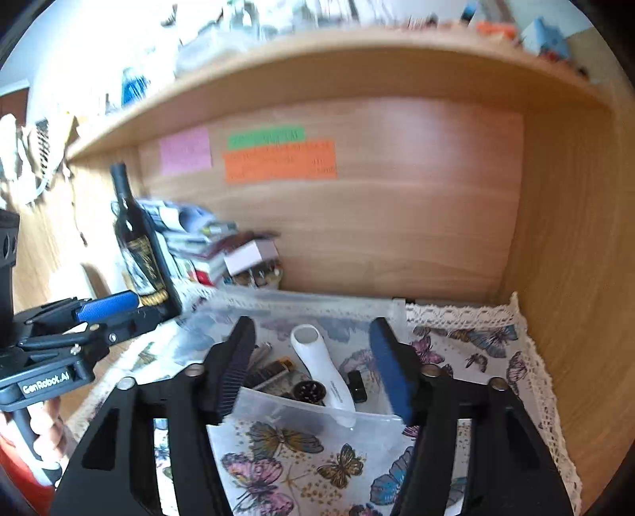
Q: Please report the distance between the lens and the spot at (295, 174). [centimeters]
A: 38.5
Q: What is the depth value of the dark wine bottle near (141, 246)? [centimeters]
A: 31.9
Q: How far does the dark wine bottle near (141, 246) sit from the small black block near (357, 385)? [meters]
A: 0.368
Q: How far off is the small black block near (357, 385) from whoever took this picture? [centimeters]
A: 25.1
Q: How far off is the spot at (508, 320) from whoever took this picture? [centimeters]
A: 28.2
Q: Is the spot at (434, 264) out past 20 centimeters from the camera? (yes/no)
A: yes
